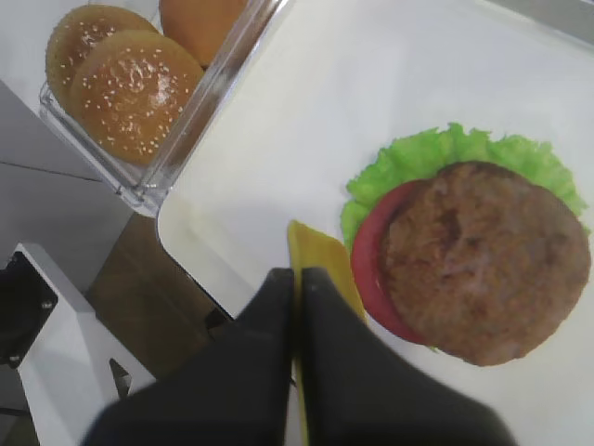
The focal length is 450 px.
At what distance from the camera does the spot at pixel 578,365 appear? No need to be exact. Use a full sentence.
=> From the viewpoint of this photo, the spot at pixel 578,365 is 22 centimeters away.
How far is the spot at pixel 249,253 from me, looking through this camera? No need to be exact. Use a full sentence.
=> Measured from the camera, the spot at pixel 249,253 is 31 centimeters away.
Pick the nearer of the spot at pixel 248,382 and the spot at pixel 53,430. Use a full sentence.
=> Between the spot at pixel 248,382 and the spot at pixel 53,430, the one closer to the camera is the spot at pixel 248,382.
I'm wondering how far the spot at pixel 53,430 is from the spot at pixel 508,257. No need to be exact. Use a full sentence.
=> The estimated distance from the spot at pixel 53,430 to the spot at pixel 508,257 is 48 centimeters.
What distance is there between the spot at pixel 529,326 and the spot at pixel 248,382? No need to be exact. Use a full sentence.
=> The straight-line distance between the spot at pixel 529,326 and the spot at pixel 248,382 is 18 centimeters.
